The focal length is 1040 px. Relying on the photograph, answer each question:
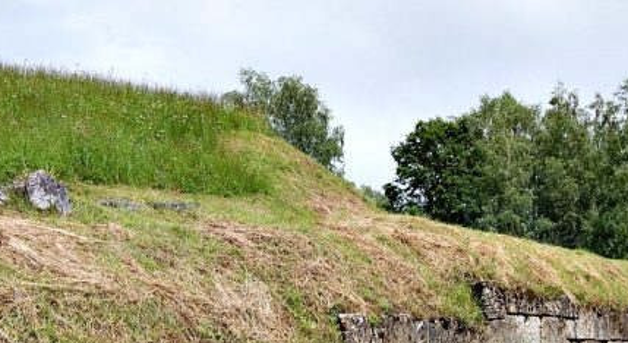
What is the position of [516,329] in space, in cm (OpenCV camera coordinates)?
(292, 228, 1504)

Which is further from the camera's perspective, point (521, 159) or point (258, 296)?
point (521, 159)

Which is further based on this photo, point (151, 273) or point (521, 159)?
point (521, 159)

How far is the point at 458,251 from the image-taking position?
1525 centimetres

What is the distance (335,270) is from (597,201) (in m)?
42.3

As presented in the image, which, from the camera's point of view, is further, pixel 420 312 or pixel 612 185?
pixel 612 185

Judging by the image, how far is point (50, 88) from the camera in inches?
912

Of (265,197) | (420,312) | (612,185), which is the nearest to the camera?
(420,312)

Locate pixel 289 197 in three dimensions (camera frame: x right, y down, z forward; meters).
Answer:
(-0.52, 0.53, 21.55)

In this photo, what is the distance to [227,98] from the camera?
27.0 m

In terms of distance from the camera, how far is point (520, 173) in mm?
51916

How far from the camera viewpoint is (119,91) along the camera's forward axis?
79.8 ft

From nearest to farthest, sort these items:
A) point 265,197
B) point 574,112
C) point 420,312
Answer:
1. point 420,312
2. point 265,197
3. point 574,112

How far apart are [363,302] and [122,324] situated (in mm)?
3642

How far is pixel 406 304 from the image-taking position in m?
13.0

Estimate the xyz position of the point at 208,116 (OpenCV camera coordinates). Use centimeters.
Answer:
(-250, -130, 2464)

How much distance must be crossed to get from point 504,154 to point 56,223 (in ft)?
146

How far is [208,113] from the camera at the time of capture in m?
24.9

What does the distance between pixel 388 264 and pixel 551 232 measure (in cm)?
4148

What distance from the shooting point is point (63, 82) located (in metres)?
24.0

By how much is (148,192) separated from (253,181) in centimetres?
302

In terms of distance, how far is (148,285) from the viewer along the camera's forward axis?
33.8 ft

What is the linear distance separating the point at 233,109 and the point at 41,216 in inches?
524
